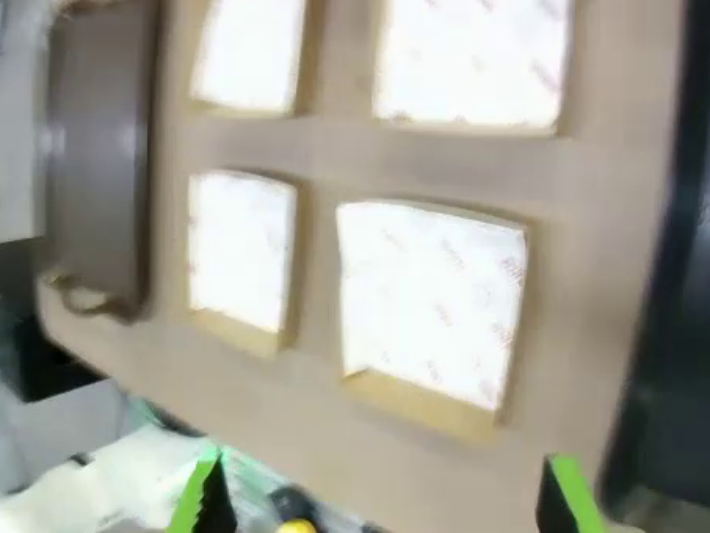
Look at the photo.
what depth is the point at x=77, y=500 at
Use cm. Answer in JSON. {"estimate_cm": 67.2}
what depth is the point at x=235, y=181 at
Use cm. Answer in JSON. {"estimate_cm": 48.2}
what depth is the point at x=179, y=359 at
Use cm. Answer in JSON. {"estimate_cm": 59.0}
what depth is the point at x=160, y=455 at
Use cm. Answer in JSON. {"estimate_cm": 78.5}
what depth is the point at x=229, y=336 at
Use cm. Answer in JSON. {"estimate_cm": 50.3}
